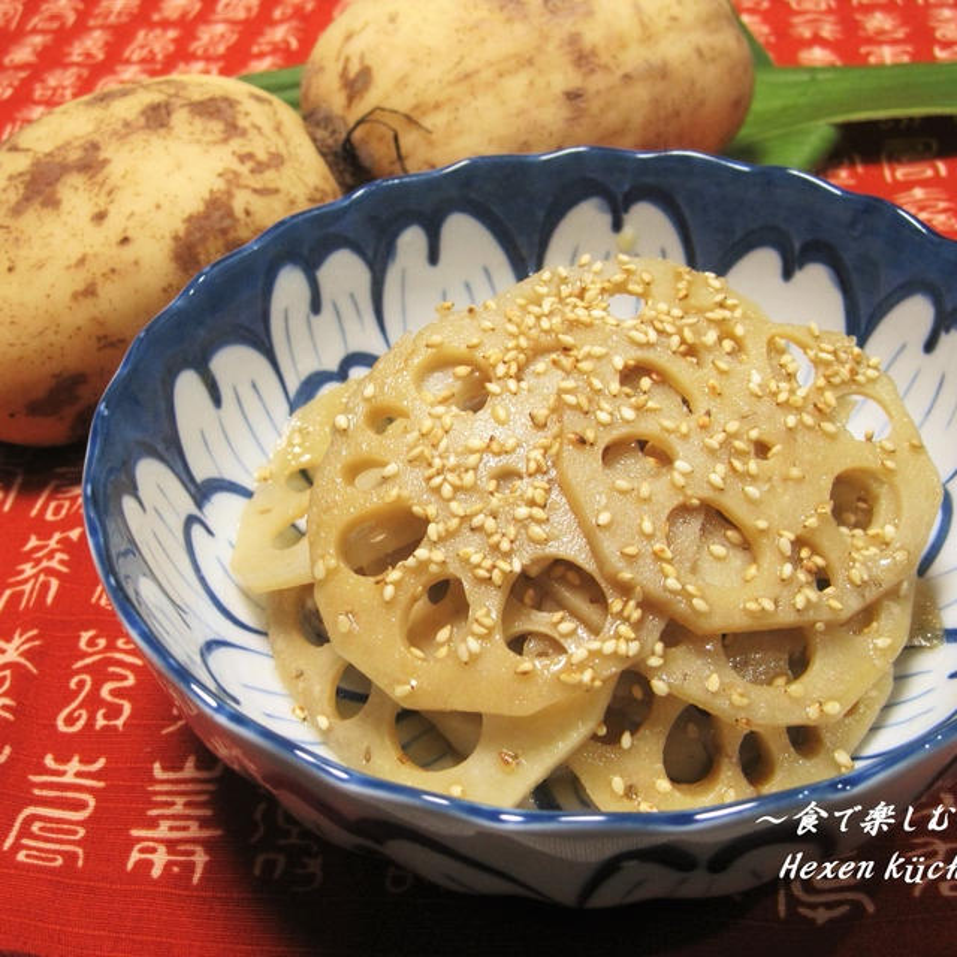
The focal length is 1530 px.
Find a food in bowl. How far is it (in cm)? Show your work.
Position in the image: (598, 548)
Edges: (239, 571), (933, 518)
Apparent size = √((933 − 239)² + (571 − 518)²) = 696 px
Real size ≈ 11.5 cm
Distance from the camera = focal length × real size ÷ apparent size = 1530 × 11.5 ÷ 696 = 25.3 cm
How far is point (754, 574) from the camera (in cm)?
24.5
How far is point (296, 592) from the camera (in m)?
0.274
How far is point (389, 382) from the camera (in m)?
0.271
